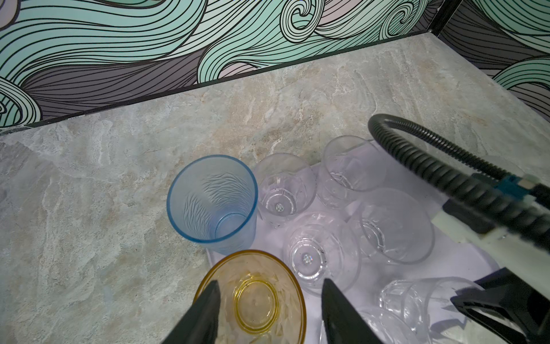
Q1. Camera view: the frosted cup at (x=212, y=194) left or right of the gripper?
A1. left

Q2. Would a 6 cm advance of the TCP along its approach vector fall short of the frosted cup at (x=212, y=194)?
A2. yes

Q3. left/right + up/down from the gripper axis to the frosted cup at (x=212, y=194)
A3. left by 7.1 cm; down by 3.9 cm

